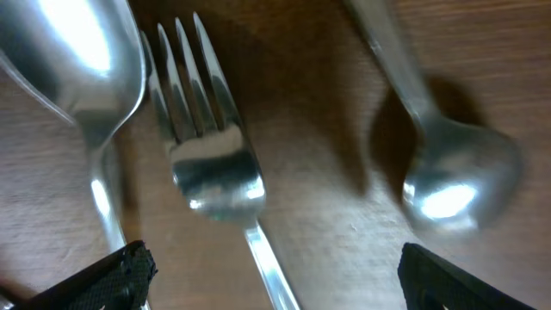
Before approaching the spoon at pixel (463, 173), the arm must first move 2.6 inches right and 1.0 inches up.
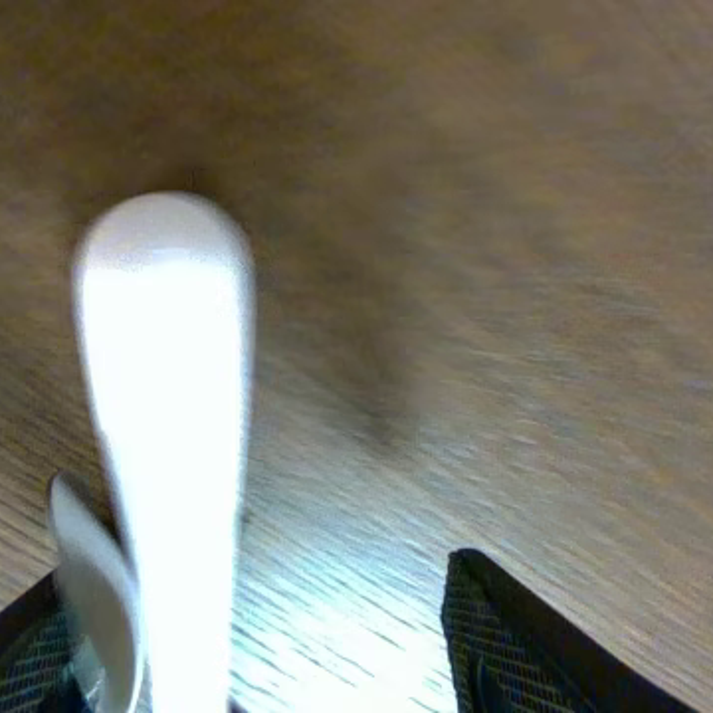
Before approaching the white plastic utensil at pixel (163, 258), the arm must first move 0.6 inches left and 1.8 inches up.
